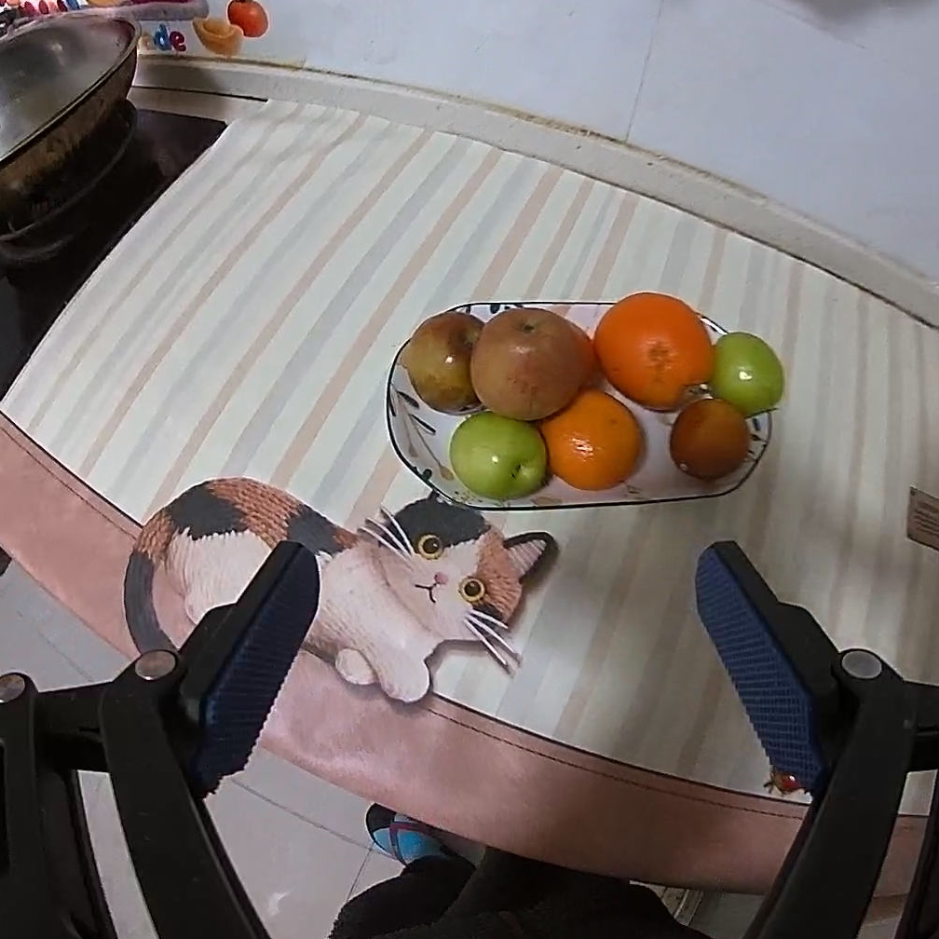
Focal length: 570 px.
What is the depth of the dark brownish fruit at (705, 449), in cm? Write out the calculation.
True span ≈ 5.4 cm
Opposite edges: (692, 476), (729, 403)
Span in pixels = sqrt((729 - 692)^2 + (476 - 403)^2) = 82 px
Depth = focal length * true span / span in pixels = 570 * 5.4 / 82 = 37.5 cm
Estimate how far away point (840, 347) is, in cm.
46.7
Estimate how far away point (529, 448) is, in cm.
33.7
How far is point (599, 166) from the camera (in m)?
0.529
